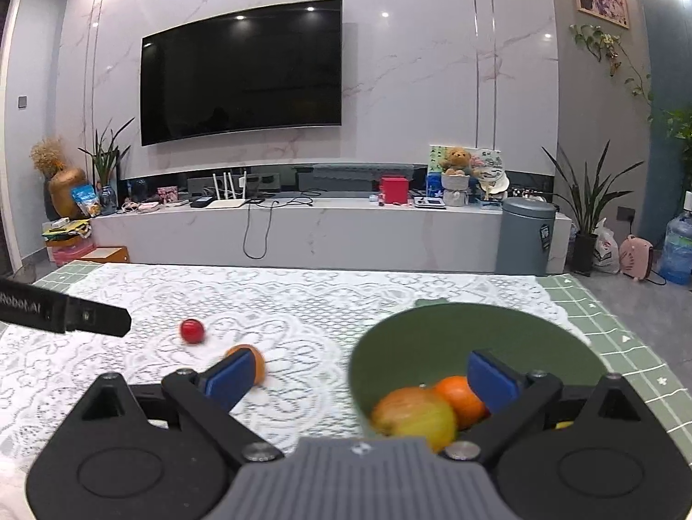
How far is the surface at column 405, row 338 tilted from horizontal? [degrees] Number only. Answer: 76
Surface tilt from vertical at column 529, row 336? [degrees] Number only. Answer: 14
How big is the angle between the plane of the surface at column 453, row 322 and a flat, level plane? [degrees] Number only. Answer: 77
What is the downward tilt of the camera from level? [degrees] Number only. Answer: 21
